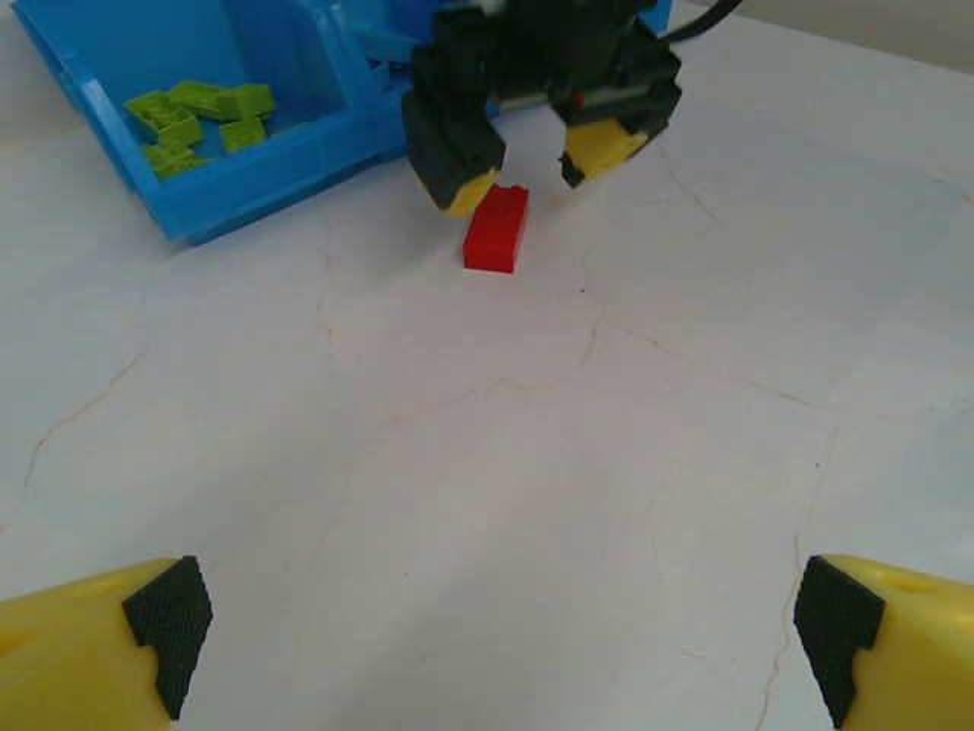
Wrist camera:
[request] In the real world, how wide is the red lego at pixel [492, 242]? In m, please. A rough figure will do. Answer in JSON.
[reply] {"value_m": 0.03}
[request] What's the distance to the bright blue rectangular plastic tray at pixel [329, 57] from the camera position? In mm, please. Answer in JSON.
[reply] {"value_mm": 379}
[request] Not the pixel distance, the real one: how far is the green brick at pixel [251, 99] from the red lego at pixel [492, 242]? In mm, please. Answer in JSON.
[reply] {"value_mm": 256}
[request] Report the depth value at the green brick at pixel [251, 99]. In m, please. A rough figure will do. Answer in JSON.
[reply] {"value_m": 0.47}
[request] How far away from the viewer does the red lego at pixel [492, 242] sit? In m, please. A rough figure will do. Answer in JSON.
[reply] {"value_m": 0.37}
